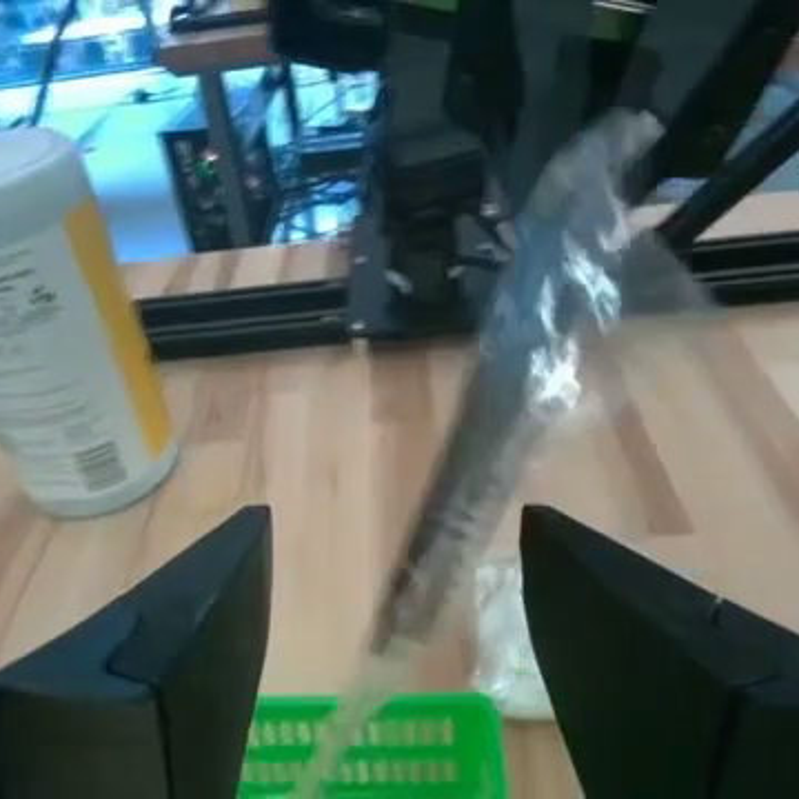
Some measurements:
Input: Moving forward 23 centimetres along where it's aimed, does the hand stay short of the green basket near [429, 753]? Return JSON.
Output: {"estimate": false}
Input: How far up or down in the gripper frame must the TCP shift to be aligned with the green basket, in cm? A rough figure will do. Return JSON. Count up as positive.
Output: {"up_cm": -17}
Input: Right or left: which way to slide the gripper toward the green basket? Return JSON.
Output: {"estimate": "right"}
